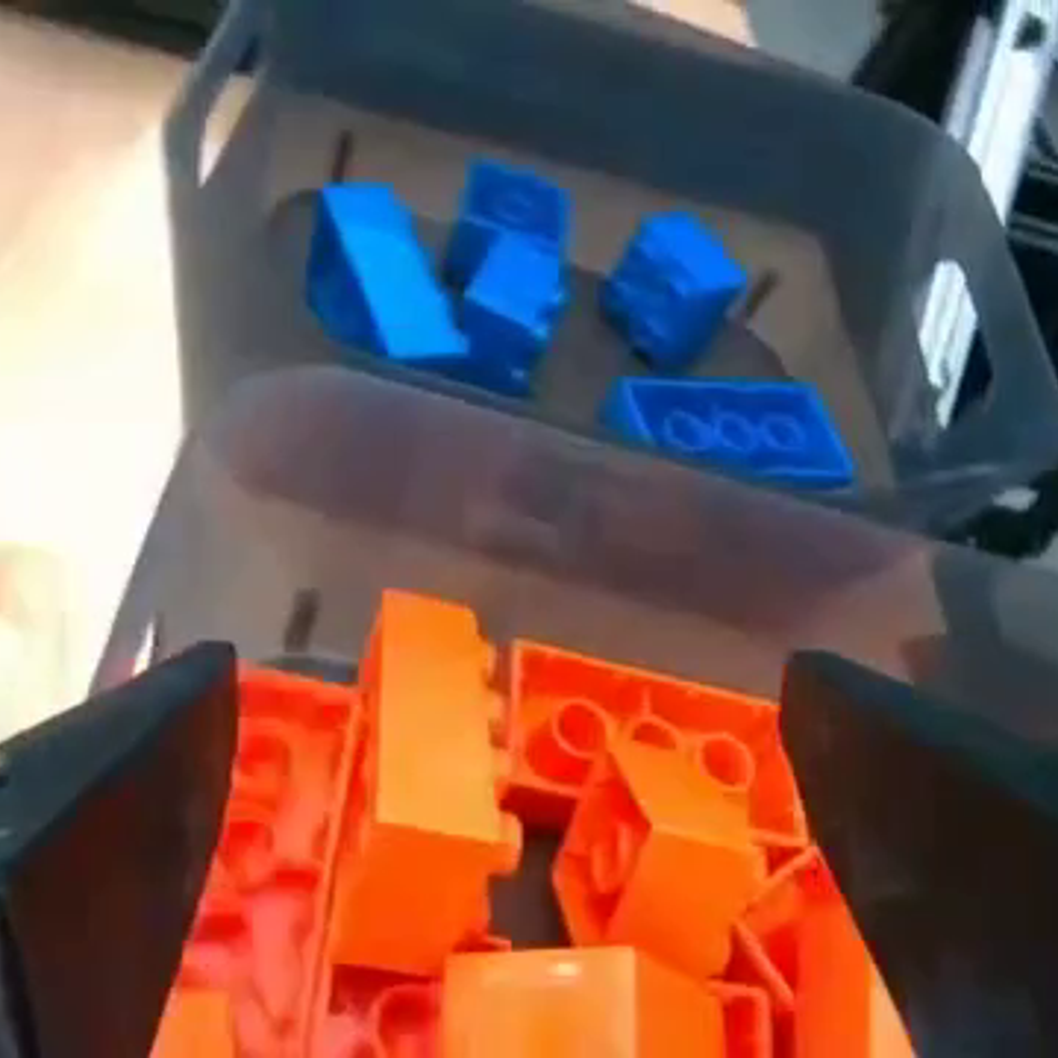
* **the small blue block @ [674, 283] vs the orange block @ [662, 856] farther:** The small blue block
